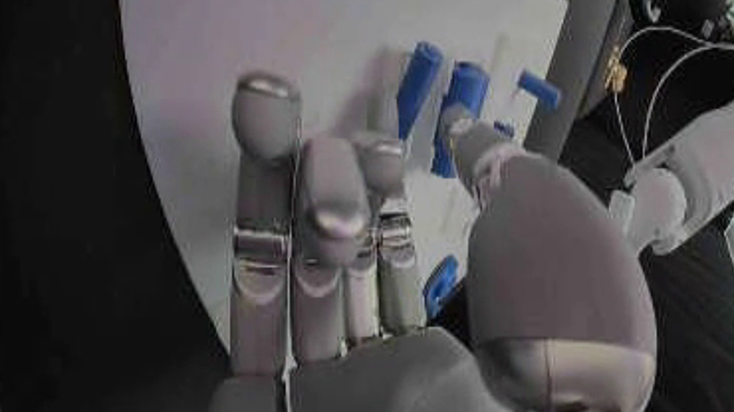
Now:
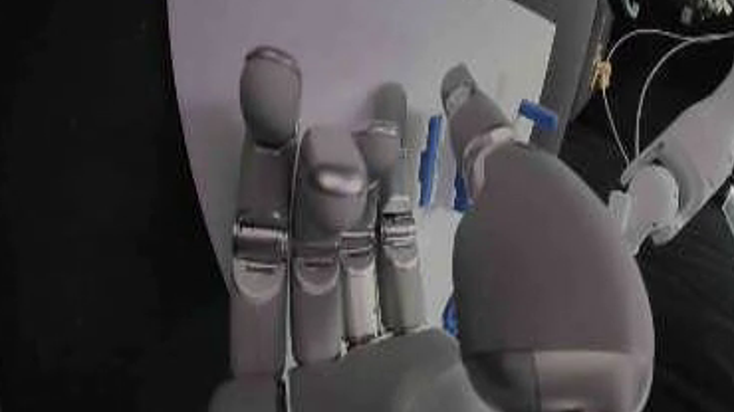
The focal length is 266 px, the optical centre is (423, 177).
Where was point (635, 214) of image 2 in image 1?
[638, 219]
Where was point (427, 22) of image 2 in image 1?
out of view
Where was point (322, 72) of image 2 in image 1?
out of view
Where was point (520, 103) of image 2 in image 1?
[521, 74]
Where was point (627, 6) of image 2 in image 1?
[648, 10]
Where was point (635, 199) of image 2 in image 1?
[639, 202]
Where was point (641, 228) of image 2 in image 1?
[643, 234]
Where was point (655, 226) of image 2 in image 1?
[657, 235]
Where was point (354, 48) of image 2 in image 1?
out of view
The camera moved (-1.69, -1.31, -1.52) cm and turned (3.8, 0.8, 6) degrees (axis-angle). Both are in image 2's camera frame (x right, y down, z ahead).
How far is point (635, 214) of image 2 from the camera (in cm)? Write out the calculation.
In image 1: (638, 219)
Lens distortion: too large to triangulate
Estimated depth: about 31.3 cm
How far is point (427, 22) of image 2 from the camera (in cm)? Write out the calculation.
In image 1: out of view, so can't triangulate
Estimated depth: about 14.1 cm
